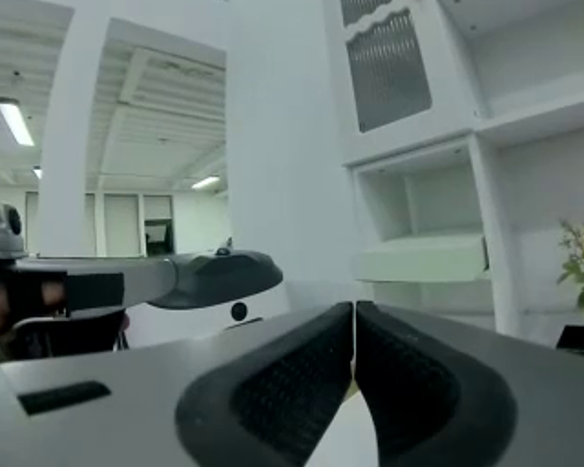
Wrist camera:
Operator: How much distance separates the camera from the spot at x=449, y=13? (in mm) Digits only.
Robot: 407
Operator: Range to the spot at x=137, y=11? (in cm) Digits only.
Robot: 121.4
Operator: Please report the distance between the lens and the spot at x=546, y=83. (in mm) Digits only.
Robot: 387
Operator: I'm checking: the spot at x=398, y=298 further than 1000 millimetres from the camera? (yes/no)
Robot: no
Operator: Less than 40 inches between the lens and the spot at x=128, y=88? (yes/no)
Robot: no
